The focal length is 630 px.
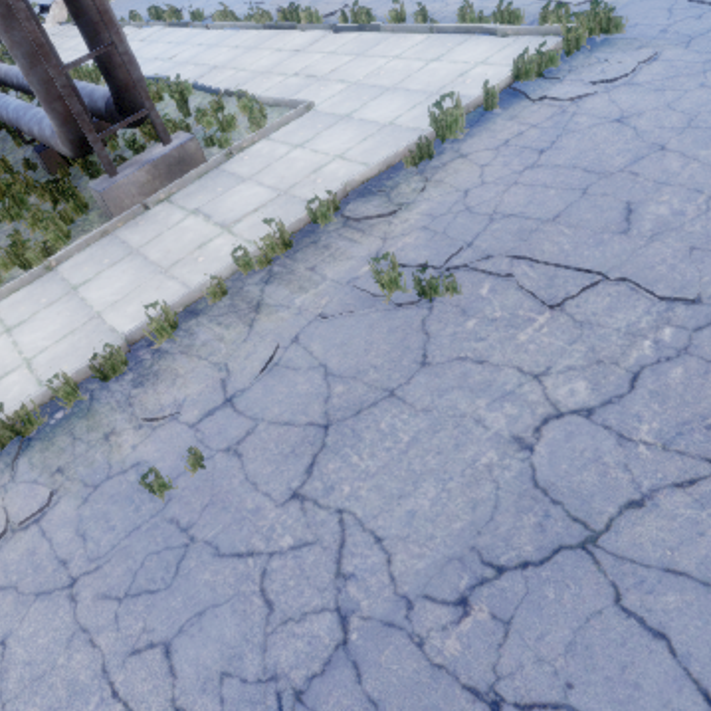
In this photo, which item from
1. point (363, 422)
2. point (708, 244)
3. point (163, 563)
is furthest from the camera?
point (708, 244)

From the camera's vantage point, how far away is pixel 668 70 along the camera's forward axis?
26.7ft

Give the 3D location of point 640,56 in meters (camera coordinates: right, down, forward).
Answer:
(3.69, -3.92, 8.54)

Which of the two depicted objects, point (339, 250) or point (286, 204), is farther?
point (286, 204)

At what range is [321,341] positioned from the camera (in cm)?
609

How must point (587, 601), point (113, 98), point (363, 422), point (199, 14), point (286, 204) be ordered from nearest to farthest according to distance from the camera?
point (587, 601)
point (363, 422)
point (286, 204)
point (113, 98)
point (199, 14)

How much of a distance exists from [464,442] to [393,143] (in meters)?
5.45

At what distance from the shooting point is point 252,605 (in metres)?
4.25

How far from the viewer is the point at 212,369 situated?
6191 mm

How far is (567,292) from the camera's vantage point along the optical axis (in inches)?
221

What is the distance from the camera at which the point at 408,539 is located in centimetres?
431

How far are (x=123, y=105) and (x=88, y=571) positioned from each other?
7521 mm

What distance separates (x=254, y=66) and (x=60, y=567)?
11917 mm

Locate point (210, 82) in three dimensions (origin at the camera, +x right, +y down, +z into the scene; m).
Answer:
(-3.26, -6.09, 13.80)

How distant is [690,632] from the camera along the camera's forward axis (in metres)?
3.50

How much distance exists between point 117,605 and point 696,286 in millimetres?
5082

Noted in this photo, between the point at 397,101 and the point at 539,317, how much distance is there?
577cm

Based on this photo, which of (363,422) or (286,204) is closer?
(363,422)

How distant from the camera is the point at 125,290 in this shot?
7.93m

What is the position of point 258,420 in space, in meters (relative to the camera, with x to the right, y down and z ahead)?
(-0.87, 0.57, 5.53)

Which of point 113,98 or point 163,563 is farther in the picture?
point 113,98

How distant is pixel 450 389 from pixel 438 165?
12.7 feet

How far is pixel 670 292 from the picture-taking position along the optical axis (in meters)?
5.29
